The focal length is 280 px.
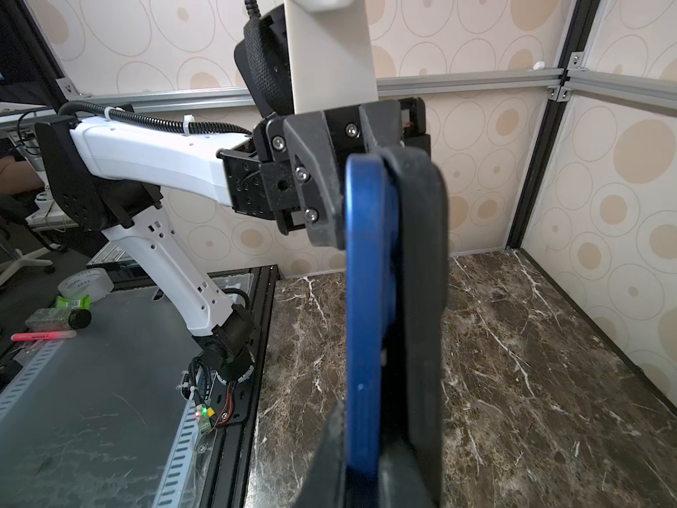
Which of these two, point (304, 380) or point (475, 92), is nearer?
point (304, 380)

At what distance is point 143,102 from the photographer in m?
0.58

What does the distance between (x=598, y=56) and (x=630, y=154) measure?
20.7cm

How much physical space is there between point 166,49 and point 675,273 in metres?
0.98

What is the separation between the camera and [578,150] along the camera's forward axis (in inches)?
23.76

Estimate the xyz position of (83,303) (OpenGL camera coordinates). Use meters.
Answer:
(-0.609, -0.112, -0.744)

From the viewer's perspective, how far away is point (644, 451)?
1.301 feet

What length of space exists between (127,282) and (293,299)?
476 mm

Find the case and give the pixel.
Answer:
(423,263)

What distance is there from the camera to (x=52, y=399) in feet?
1.93

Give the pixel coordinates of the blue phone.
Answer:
(366, 286)

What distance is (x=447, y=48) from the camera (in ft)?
1.88

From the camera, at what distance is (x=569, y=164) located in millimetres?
630

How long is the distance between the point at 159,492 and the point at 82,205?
0.40 meters

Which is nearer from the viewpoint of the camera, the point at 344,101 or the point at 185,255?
the point at 344,101

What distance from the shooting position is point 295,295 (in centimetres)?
73.8

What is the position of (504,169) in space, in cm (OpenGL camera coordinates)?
(44.9, 21.3, -72.5)

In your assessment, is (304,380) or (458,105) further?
(458,105)

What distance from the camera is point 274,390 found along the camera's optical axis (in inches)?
21.61
